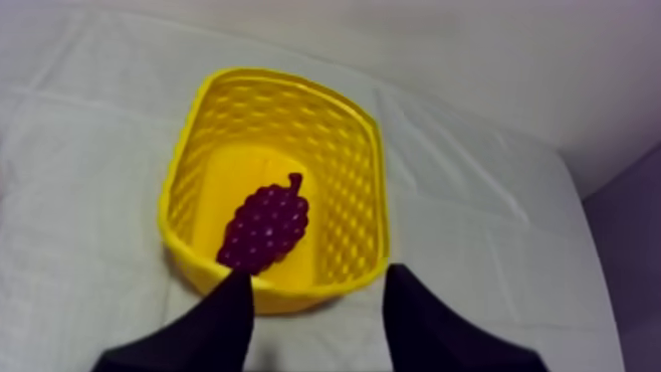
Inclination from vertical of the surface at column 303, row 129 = 8 deg
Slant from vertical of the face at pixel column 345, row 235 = 15 deg
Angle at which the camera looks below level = 50 deg
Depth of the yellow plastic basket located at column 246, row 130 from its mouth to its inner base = 10.9 centimetres
